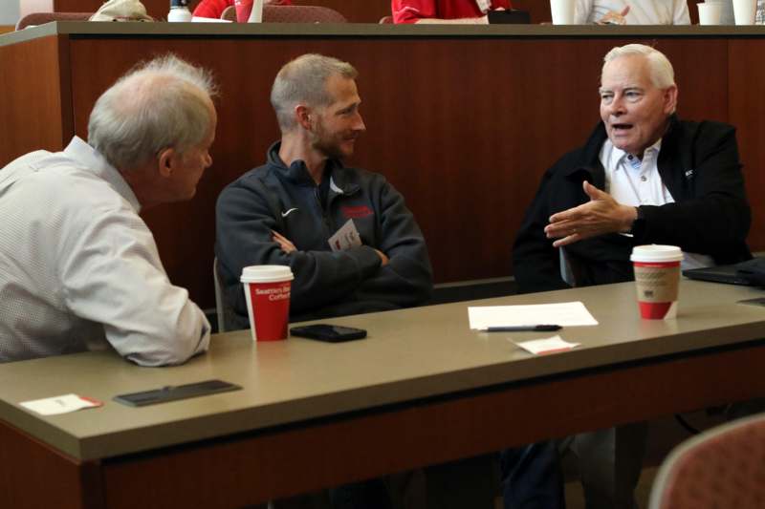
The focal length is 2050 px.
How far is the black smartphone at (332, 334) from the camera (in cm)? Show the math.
Opposite edges: (290, 329), (366, 337)
Physical size parallel to the image plane ≈ 14.2 cm
Size in the image = sqrt((366 - 290)^2 + (337 - 329)^2) = 76 px
Distance from the camera = focal length * physical size / size in the image = 2050 * 14.2 / 76 = 383.0 cm
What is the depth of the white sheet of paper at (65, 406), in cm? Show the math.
Opposite edges: (19, 404), (100, 405)
Physical size parallel to the image plane ≈ 11.5 cm
Size in the image = sqrt((100 - 19)^2 + (405 - 404)^2) = 81 px
Distance from the camera = focal length * physical size / size in the image = 2050 * 11.5 / 81 = 291.0 cm
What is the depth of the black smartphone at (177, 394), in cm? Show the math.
Opposite edges: (119, 402), (236, 384)
Physical size parallel to the image plane ≈ 17.1 cm
Size in the image = sqrt((236 - 119)^2 + (402 - 384)^2) = 118 px
Distance from the camera = focal length * physical size / size in the image = 2050 * 17.1 / 118 = 297.1 cm
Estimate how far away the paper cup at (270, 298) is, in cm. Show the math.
Opposite edges: (267, 264), (267, 341)
Physical size parallel to the image plane ≈ 14.1 cm
Size in the image = 341 - 264 = 77 px
Distance from the camera = focal length * physical size / size in the image = 2050 * 14.1 / 77 = 375.4 cm
